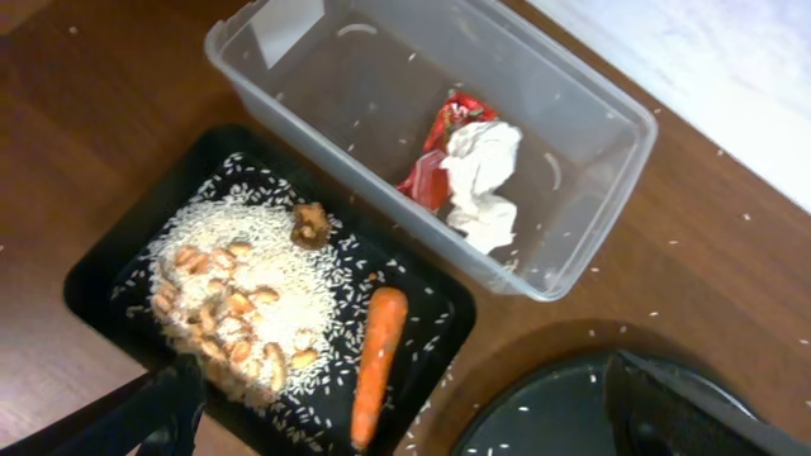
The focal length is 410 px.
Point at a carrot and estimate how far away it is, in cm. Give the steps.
Position in the image: (378, 367)
Opposite edges: (360, 366), (390, 372)
Size in the image = √((390 − 360)² + (372 − 366)²) = 31 px
Actual size ≈ 2.4 cm
Depth = focal length × actual size ÷ size in the image = 410 × 2.4 ÷ 31 = 31.7 cm
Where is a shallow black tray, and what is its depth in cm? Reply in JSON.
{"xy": [121, 253], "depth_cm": 33.2}
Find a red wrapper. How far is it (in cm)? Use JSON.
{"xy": [442, 127], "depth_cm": 39.8}
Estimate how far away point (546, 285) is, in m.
0.304
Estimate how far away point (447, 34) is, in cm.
38.9
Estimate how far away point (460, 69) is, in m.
0.416
